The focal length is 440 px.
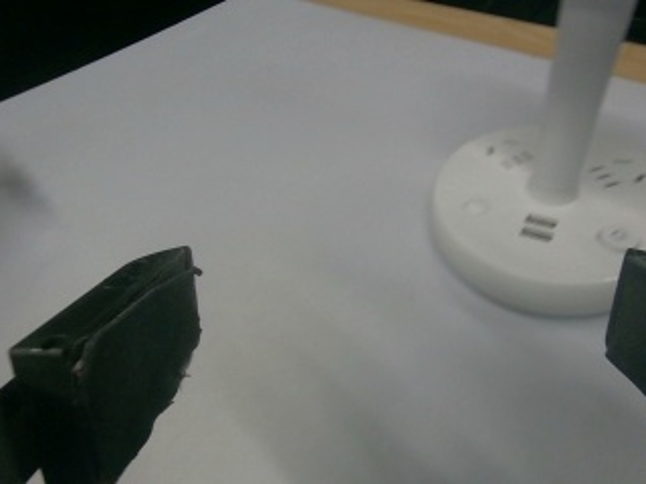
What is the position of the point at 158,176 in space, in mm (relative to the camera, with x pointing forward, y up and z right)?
(330, 48, -119)

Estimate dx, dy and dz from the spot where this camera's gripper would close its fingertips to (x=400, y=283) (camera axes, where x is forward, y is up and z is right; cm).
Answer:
(11.3, -1.5, 2.3)

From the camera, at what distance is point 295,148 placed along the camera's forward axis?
322 mm

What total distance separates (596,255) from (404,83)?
0.756 ft

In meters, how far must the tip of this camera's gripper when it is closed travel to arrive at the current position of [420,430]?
0.097

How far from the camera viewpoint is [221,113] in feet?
1.232

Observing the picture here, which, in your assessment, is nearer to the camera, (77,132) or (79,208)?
(79,208)

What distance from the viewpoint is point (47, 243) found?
11.85 inches

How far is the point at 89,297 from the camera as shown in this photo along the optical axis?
0.072 meters

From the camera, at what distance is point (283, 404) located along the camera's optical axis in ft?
0.637

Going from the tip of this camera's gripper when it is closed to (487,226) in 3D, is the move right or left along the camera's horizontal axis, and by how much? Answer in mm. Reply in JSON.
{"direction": "right", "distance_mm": 60}

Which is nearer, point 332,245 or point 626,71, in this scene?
point 332,245

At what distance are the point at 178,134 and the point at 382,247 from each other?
0.214m

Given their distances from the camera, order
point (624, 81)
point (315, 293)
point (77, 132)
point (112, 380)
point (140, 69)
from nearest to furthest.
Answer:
point (112, 380) → point (315, 293) → point (624, 81) → point (77, 132) → point (140, 69)

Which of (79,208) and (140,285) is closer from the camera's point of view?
(140,285)

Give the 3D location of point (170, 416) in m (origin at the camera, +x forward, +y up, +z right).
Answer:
(0.201, -0.078, -0.068)

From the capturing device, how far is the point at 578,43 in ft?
0.490

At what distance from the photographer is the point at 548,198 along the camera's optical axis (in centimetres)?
19.9

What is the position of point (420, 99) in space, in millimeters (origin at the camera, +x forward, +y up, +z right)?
(336, 111, 77)

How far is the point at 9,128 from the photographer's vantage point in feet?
1.384

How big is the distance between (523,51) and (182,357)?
388 millimetres

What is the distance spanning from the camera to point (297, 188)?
0.957ft

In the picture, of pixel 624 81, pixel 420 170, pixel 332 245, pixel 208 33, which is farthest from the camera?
pixel 208 33

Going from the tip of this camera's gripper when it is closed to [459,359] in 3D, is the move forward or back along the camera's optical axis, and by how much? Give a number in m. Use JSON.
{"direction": "forward", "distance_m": 0.080}

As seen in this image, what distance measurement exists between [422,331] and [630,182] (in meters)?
0.124

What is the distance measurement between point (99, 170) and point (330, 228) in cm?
20.1

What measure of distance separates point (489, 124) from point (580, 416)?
204mm
